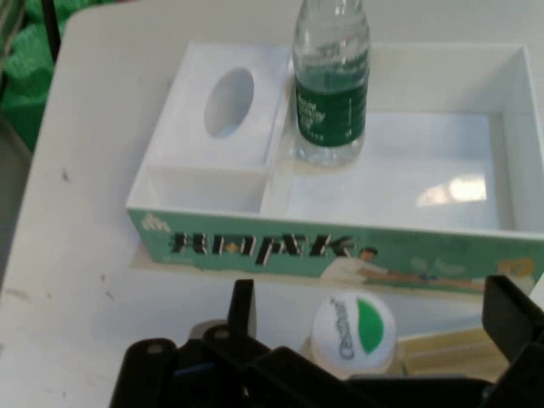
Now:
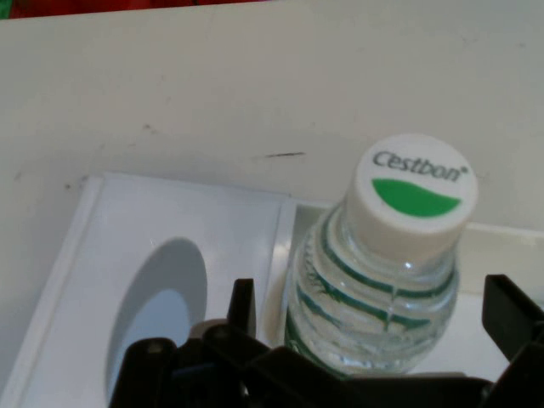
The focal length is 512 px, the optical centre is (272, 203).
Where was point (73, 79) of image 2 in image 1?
[166, 30]
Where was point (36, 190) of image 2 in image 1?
[150, 86]
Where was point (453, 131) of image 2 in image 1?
[410, 34]
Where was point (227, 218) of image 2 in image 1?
[262, 56]
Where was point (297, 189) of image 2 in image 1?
hidden
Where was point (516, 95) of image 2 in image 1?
[453, 11]
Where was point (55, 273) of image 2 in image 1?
[175, 83]
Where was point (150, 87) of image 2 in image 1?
[214, 29]
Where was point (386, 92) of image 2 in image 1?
[367, 18]
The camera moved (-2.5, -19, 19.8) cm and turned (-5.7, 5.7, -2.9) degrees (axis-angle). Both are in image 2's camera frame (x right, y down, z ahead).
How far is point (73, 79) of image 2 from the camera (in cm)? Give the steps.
Same point in image 1: (166, 30)
Lens distortion: small
With the camera's turn undone = (166, 30) rotated by (5.7, -5.7, 2.9) degrees = (117, -41)
Parallax in y = -41 - 79 = -120 px
Pixels from centre = -41 - 203 = -244 px
Depth = (focal length * move down - pixels from centre * move ahead) / parallax = (512 * (-19) - (-244) * 19.8) / (-120) = (-9728 - (-4831.2)) / (-120) = -4896.8 / (-120) = 40.8 cm
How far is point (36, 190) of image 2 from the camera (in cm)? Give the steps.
Same point in image 1: (150, 86)
Lens distortion: small
With the camera's turn undone = (150, 86) rotated by (5.7, -5.7, 2.9) degrees = (98, 19)
Parallax in y = 19 - 190 = -171 px
Pixels from centre = 19 - 203 = -184 px
Depth = (focal length * move down - pixels from centre * move ahead) / parallax = (512 * (-19) - (-184) * 19.8) / (-171) = (-9728 - (-3643.2)) / (-171) = -6084.8 / (-171) = 35.6 cm
